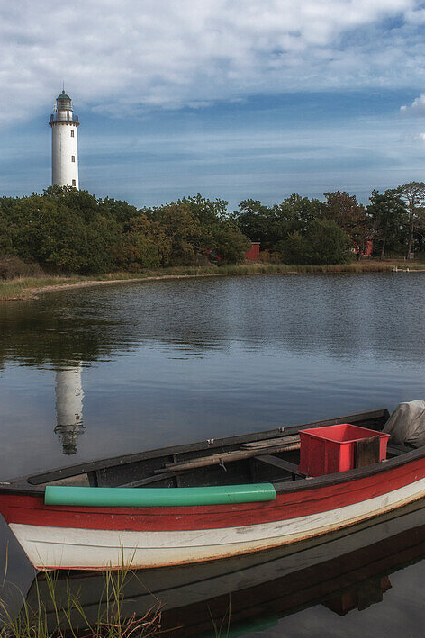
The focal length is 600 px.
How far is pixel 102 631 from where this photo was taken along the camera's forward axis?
18.9ft

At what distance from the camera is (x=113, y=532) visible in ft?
19.9

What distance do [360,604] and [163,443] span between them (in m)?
4.95

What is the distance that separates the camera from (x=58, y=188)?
227 feet

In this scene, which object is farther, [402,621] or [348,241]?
[348,241]

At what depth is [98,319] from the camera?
98.8 feet

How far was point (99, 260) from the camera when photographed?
60012 millimetres

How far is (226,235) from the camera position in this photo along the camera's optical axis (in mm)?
73741

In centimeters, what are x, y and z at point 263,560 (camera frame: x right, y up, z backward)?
(56, -270, -710)

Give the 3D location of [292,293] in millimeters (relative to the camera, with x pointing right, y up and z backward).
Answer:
(5571, 1843, -42634)

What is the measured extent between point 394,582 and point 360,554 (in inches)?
22.4

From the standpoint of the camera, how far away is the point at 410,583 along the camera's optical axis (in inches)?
274

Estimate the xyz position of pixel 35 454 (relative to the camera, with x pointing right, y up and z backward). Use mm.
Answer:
(-2998, -2282, -10188)

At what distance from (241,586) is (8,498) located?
8.70 feet

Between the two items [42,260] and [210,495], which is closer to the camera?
[210,495]

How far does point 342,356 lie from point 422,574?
502 inches

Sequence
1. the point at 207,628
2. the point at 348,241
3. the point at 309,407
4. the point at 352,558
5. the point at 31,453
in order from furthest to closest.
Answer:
the point at 348,241, the point at 309,407, the point at 31,453, the point at 352,558, the point at 207,628

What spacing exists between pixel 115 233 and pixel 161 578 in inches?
2431

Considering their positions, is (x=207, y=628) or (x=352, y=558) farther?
(x=352, y=558)

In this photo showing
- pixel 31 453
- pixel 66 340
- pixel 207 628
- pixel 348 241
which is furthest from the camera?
pixel 348 241

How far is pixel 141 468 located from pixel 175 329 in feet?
63.0

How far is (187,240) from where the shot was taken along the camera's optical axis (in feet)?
240

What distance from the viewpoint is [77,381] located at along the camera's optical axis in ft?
52.5
